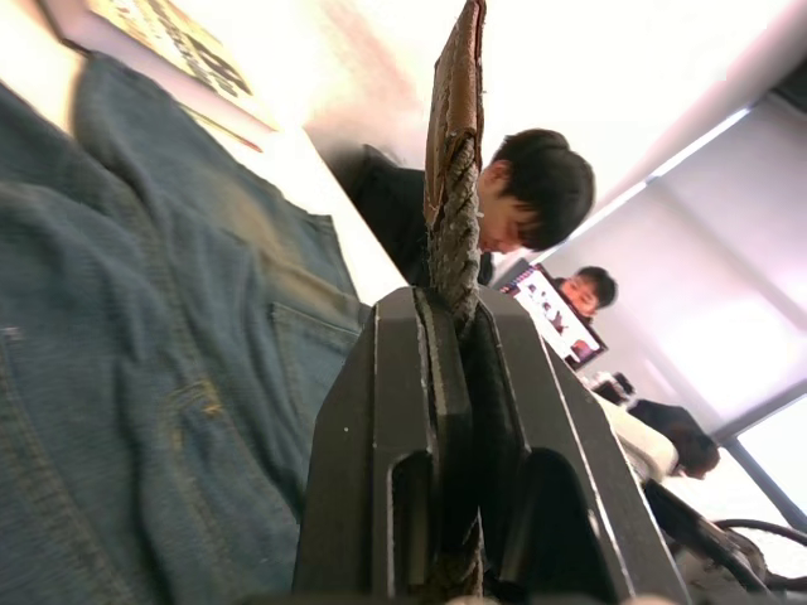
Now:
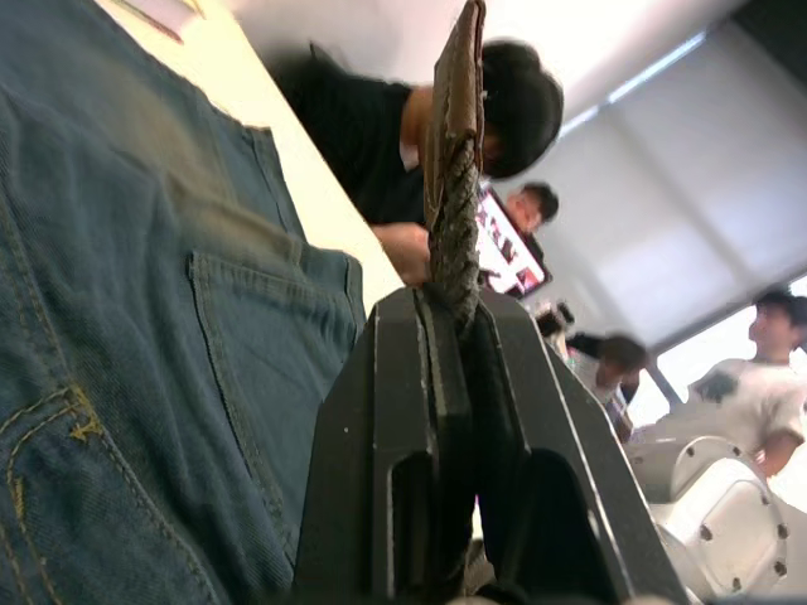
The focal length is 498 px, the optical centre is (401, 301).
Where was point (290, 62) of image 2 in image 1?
[349, 163]
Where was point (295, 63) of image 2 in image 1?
[353, 163]
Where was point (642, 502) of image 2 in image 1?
on the gripper
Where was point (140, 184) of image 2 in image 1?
[240, 255]
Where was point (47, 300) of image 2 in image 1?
[188, 325]
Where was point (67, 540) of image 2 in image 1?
[204, 469]
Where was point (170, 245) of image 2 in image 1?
[260, 297]
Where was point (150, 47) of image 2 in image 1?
[240, 158]
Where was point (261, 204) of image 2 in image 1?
[325, 274]
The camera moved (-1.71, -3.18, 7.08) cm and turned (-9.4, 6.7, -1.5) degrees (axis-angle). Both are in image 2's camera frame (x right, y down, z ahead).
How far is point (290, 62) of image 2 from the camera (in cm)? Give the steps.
Same point in image 1: (349, 163)
Lens distortion: small
With the camera's turn undone = (349, 163) rotated by (9.4, -6.7, 1.5) degrees = (289, 64)
Shift in y = 64 - 62 = 2 px, too small to triangulate
Depth ≈ 85.1 cm
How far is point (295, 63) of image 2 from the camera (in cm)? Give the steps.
Same point in image 1: (353, 163)
Lens distortion: small
With the camera's turn undone = (353, 163) rotated by (9.4, -6.7, 1.5) degrees = (293, 64)
Shift in x = 293 - 295 = -2 px, too small to triangulate
Depth ≈ 86.1 cm
